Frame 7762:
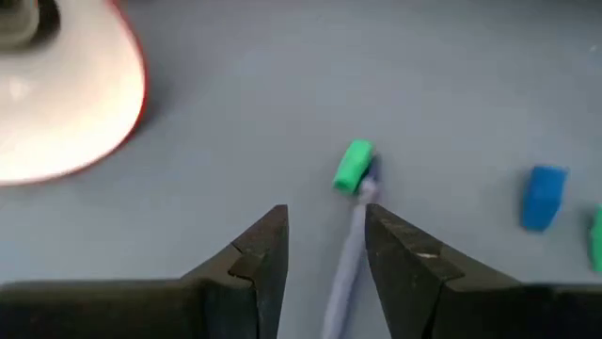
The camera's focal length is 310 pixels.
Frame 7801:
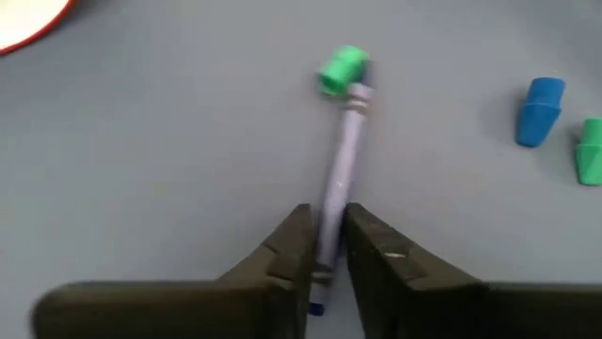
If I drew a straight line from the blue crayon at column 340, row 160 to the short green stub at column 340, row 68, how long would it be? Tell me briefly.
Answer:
About 0.031 metres apart.
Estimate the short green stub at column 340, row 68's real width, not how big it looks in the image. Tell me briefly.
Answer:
The short green stub at column 340, row 68: about 0.011 metres.
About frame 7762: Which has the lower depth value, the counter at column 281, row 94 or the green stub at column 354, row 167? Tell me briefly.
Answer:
The green stub, I think.
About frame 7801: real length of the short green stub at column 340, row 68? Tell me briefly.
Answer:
Somewhere around 0.020 metres.
